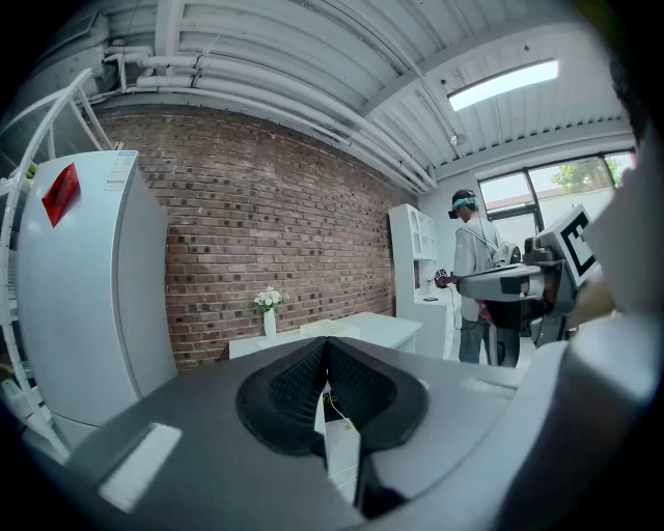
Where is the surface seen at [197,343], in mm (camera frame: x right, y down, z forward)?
(-799, 483, 711)

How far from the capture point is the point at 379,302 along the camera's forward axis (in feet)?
5.66

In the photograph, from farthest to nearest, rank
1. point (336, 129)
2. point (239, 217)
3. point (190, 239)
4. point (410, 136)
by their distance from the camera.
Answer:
1. point (410, 136)
2. point (336, 129)
3. point (239, 217)
4. point (190, 239)

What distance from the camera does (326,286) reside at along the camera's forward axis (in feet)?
4.29

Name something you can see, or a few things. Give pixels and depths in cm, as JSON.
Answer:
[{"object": "desk", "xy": [384, 331], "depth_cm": 98.9}]

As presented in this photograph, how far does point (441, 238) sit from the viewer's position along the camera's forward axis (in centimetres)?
242.8

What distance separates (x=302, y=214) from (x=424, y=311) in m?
1.62

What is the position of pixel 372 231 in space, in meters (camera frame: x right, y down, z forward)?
(0.488, -0.369, 1.751)

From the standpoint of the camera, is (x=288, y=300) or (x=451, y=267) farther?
(x=451, y=267)

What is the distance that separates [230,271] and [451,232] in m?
3.13

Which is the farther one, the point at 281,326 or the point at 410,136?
the point at 410,136

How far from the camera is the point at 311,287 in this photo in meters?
1.22

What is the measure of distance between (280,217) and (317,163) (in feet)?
2.34

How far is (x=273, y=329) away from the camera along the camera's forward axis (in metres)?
0.96

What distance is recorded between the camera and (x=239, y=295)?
0.90 metres

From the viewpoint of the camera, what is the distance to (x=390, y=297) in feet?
6.16

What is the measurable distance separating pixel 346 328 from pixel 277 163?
133.7cm

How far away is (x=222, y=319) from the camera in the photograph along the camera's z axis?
82.3cm
